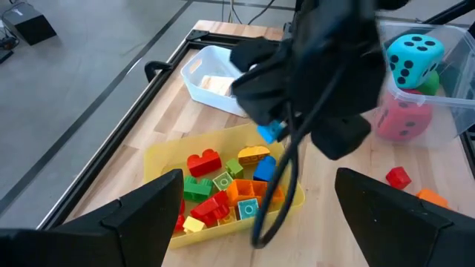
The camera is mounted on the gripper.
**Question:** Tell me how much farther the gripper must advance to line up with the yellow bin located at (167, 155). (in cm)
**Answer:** 34.4 cm from the fingertips.

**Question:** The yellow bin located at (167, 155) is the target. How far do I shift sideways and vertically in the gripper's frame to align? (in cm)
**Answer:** It's 15.7 cm to the left and 14.7 cm down in the gripper's frame.

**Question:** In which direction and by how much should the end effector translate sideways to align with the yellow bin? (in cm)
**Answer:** Looks like 15.7 cm to the left.

